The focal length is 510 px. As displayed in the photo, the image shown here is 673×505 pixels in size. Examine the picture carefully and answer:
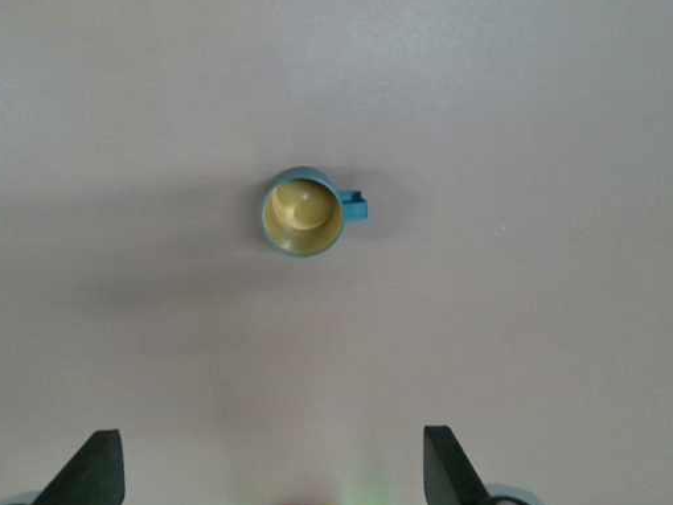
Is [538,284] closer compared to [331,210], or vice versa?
[331,210]

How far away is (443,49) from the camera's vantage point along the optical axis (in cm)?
54.5

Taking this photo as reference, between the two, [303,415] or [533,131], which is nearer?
[533,131]

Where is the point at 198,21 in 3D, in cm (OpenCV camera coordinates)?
(-14.5, -24.3, 52.7)

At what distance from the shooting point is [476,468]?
70.0 cm

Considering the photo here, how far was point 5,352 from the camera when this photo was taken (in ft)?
2.058

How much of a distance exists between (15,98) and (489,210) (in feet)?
1.796

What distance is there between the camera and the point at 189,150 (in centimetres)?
56.5

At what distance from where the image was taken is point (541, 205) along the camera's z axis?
0.598 meters

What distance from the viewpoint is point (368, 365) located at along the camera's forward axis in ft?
2.132

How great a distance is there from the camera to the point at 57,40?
52.6 centimetres

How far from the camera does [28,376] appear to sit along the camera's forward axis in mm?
638

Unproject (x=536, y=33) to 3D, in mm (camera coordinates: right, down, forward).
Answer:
(208, -229, 544)

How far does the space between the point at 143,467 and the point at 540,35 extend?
722mm

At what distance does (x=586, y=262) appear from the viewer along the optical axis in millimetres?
620

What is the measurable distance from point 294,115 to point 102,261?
11.28 inches

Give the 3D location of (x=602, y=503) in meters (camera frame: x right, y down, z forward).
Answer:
(0.366, 0.346, 0.723)

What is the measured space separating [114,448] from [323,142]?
18.14 inches

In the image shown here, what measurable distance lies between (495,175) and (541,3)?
0.181 metres

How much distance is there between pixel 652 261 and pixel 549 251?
4.89 inches
